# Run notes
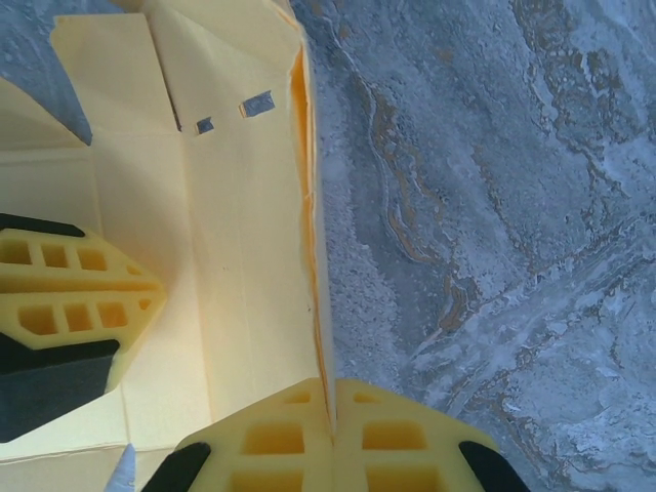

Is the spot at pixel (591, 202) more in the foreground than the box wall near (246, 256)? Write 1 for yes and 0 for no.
0

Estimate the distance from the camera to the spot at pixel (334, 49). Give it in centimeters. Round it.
18

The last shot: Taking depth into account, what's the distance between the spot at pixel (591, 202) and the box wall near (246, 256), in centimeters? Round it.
18

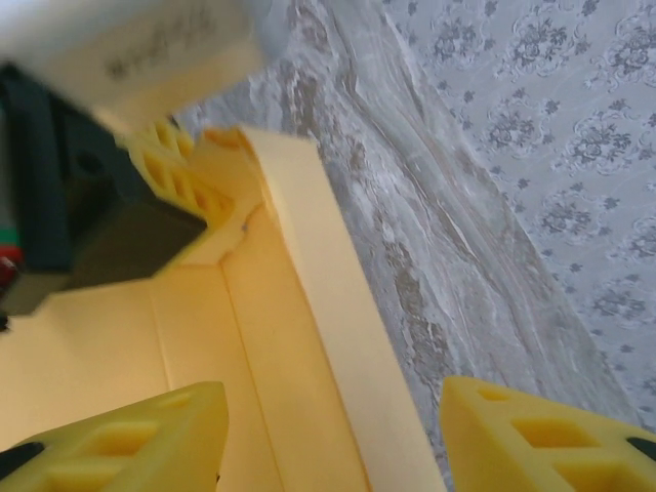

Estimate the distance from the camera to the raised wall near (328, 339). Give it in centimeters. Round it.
11

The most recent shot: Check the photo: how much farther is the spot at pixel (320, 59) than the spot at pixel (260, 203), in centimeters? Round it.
18

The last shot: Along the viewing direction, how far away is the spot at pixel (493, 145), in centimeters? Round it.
45

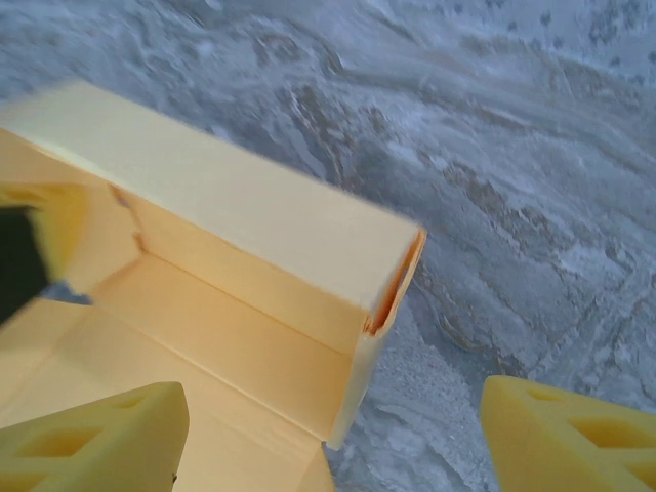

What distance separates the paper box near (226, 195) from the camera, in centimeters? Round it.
12

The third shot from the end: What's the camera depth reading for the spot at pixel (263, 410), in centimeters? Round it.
8

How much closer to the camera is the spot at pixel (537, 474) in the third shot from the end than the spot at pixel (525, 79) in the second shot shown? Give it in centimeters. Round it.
18

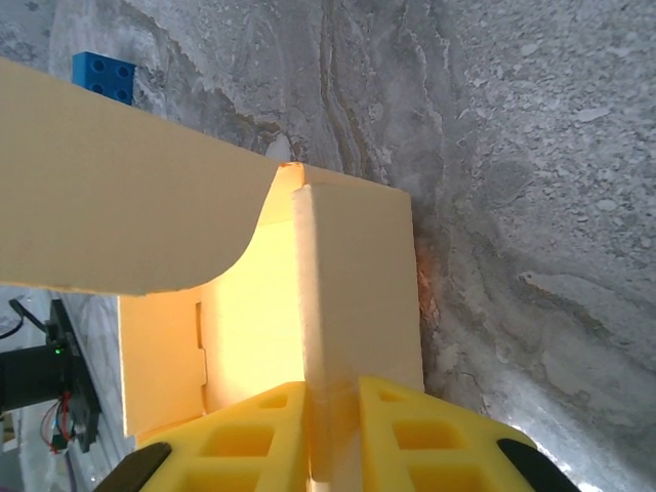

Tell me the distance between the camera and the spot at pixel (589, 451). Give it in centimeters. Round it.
9

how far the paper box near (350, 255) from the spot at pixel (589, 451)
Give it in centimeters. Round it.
7

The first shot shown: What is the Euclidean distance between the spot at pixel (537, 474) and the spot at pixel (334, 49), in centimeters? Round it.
25

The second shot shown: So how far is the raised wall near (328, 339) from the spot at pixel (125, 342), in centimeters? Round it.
12

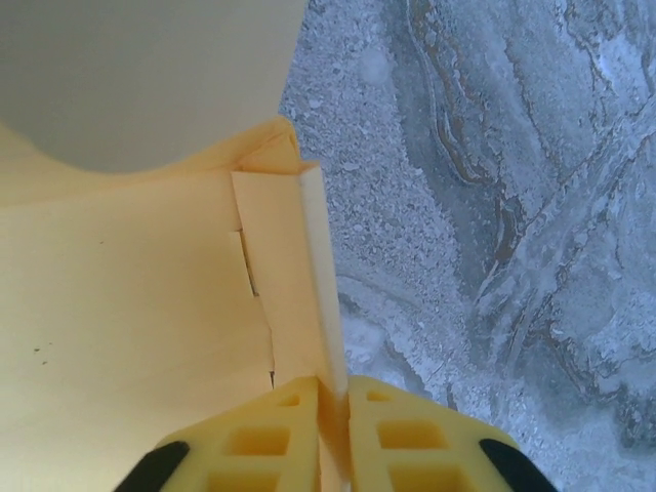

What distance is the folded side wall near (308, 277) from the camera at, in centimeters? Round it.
8

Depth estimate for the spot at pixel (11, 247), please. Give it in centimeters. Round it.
9

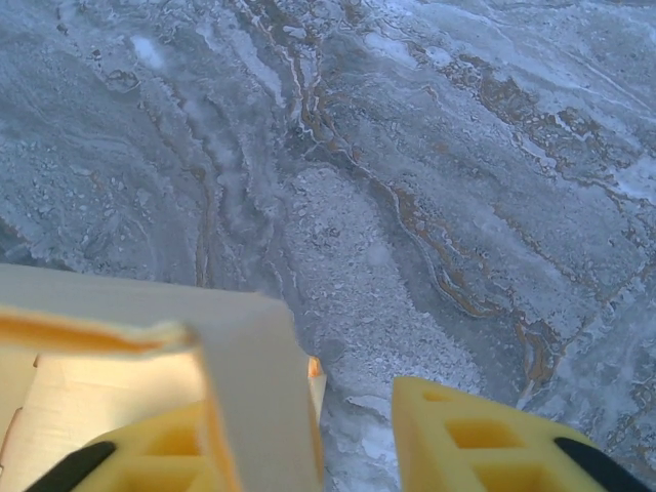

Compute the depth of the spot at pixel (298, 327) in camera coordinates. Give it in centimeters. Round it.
20

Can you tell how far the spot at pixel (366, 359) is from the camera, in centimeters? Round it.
20

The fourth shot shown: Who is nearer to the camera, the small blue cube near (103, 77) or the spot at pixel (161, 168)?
spot at pixel (161, 168)

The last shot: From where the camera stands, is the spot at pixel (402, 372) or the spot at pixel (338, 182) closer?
spot at pixel (402, 372)

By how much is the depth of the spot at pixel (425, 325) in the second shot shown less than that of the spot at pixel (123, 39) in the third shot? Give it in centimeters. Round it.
7

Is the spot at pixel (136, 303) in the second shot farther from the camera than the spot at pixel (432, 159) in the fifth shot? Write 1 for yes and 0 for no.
1

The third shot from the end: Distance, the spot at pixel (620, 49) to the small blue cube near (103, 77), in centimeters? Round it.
31

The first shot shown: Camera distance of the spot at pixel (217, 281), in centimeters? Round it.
18

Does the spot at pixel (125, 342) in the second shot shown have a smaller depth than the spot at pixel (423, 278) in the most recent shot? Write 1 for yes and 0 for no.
1

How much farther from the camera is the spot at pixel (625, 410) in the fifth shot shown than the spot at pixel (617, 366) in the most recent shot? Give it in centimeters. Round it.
6

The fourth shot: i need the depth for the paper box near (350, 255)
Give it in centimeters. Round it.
10

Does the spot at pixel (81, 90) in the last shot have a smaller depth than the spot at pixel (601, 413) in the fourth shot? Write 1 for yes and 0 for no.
0

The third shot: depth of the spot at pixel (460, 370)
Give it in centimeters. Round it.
28

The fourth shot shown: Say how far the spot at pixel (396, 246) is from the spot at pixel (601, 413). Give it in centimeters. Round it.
6

